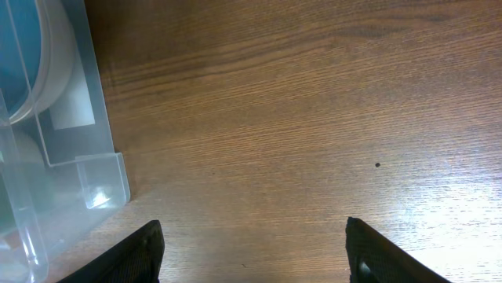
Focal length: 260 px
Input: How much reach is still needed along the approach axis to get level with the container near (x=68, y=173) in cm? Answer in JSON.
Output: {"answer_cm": 18.5}
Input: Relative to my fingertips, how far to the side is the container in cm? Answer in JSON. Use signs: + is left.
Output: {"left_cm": 21.7}
